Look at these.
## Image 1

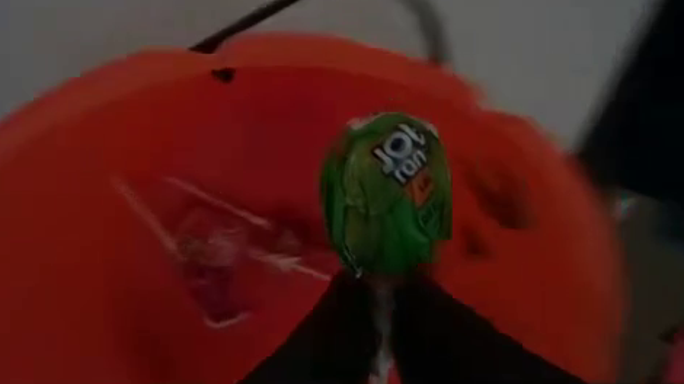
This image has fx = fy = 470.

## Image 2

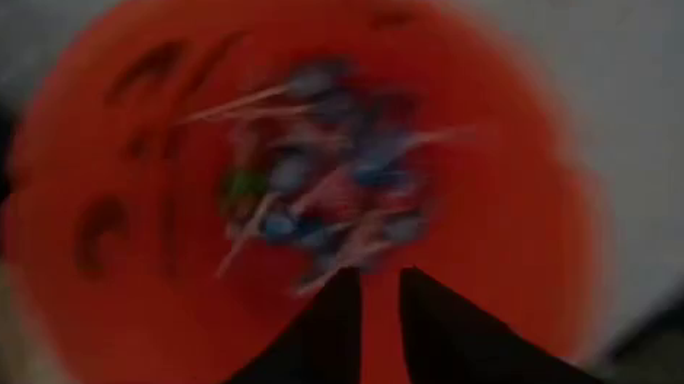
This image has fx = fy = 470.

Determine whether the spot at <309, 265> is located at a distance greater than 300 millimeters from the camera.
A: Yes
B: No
B: No
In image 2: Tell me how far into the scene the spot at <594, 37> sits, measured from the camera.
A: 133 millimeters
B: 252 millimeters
B: 252 millimeters
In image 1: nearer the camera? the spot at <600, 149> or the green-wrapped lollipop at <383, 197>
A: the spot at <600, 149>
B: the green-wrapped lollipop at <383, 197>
B: the green-wrapped lollipop at <383, 197>
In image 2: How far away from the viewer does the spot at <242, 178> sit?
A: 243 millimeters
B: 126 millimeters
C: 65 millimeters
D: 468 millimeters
A: 243 millimeters
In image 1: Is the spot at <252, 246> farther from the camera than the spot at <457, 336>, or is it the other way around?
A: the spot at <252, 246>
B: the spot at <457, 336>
A: the spot at <252, 246>
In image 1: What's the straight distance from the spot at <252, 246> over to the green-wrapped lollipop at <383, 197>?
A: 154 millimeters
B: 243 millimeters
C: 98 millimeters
A: 154 millimeters
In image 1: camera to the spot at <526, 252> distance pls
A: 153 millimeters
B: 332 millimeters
A: 153 millimeters
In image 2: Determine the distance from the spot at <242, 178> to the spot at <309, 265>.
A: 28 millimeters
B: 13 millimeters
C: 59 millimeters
C: 59 millimeters
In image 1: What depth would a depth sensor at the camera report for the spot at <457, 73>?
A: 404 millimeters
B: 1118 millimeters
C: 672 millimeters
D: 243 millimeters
D: 243 millimeters
